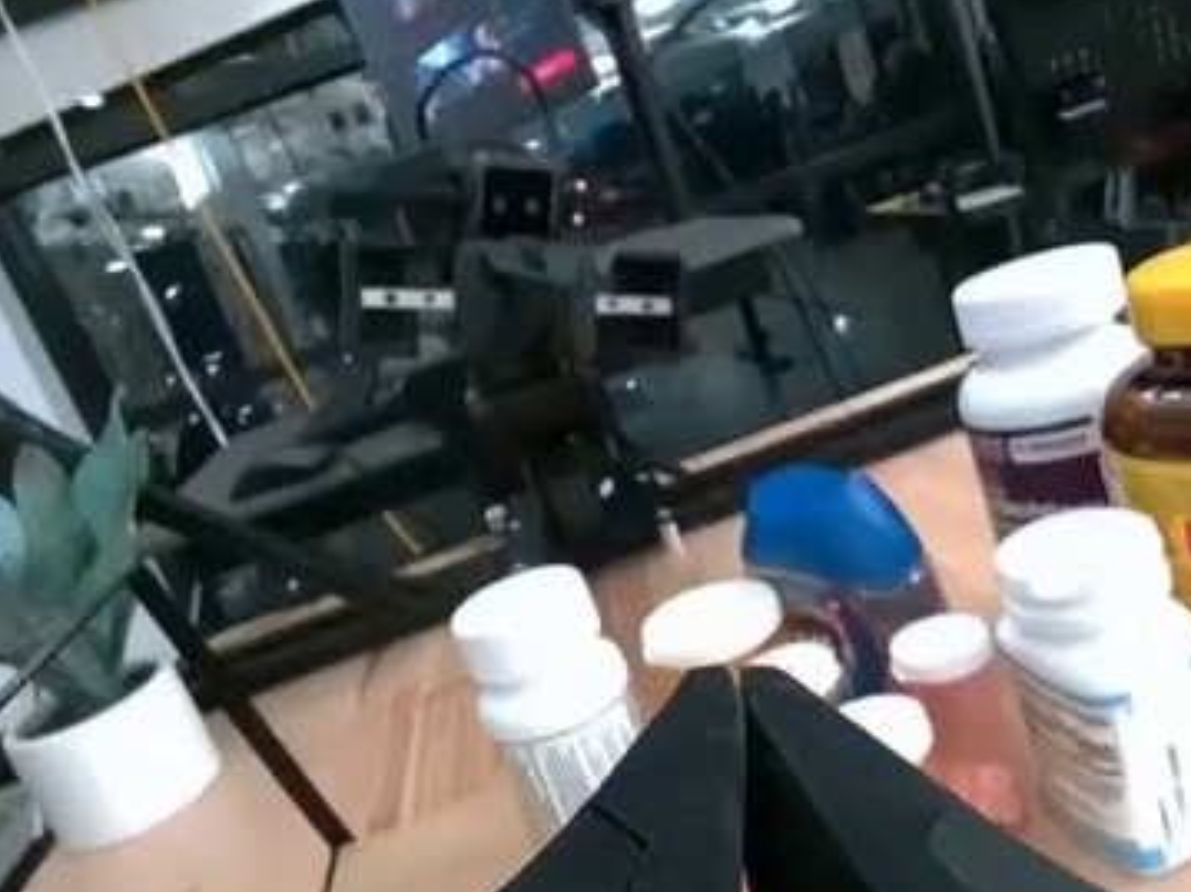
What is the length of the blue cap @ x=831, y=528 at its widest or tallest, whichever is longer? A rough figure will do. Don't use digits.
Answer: Five centimetres.
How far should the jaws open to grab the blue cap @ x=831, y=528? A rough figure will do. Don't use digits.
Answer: Three centimetres.
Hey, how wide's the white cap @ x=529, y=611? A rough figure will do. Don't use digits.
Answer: Four centimetres.
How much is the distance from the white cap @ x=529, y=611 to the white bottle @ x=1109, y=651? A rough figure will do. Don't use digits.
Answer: Sixteen centimetres.
